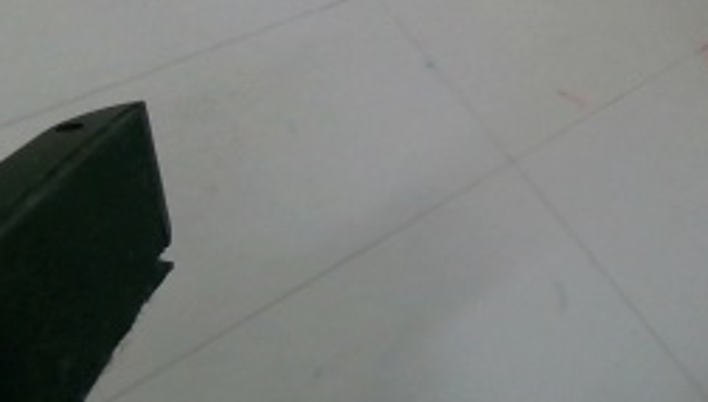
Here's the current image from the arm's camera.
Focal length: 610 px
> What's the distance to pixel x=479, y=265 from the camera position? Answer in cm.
It's 19.6 centimeters away.
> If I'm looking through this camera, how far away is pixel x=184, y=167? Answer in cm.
20.1 centimeters, roughly.
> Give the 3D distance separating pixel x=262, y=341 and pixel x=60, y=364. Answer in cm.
I'd say 11.2 centimeters.
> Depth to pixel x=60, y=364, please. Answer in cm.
Depth: 7.0 centimeters.
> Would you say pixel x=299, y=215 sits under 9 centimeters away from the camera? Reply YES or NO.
NO
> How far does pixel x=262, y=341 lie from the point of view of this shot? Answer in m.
Pixel x=262, y=341 sits about 0.179 meters away.
